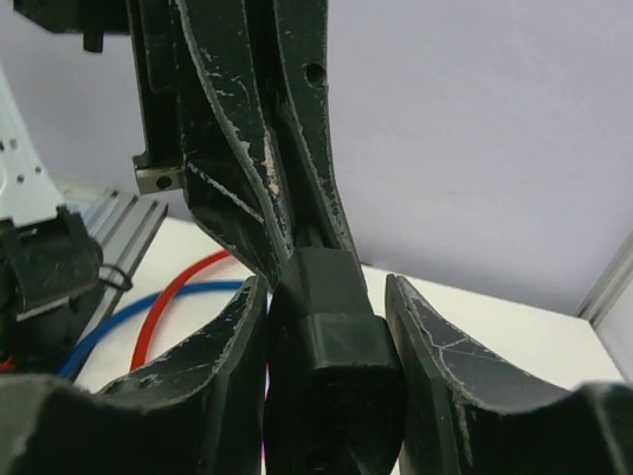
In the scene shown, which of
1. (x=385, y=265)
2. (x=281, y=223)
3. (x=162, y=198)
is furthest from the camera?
(x=385, y=265)

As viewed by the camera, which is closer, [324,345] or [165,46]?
[324,345]

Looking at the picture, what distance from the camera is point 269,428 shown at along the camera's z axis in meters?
0.110

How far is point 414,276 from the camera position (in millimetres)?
846

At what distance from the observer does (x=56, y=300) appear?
1.464ft

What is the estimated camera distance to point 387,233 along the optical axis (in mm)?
804

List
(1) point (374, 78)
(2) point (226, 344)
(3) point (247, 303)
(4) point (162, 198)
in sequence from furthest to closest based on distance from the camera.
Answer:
(4) point (162, 198)
(1) point (374, 78)
(3) point (247, 303)
(2) point (226, 344)

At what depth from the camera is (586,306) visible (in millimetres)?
857

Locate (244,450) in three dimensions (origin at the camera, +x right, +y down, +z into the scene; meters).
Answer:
(-0.013, 0.039, 0.095)

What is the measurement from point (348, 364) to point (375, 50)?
0.616 m

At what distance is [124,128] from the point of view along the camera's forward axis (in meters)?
0.720

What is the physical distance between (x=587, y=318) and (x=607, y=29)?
1.545 ft

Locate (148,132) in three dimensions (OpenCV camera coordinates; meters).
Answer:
(-0.065, -0.041, 0.200)

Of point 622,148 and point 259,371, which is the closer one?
point 259,371

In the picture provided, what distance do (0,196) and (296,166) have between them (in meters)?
0.346

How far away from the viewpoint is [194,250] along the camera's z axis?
2.322ft

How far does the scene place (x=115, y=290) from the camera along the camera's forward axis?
1.975 ft

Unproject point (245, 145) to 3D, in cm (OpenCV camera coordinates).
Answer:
(-2.2, -2.9, 16.1)

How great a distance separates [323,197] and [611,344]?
820 millimetres

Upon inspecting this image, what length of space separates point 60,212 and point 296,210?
0.350 m

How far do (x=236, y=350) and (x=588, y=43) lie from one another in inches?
27.73

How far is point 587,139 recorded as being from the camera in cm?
70.2
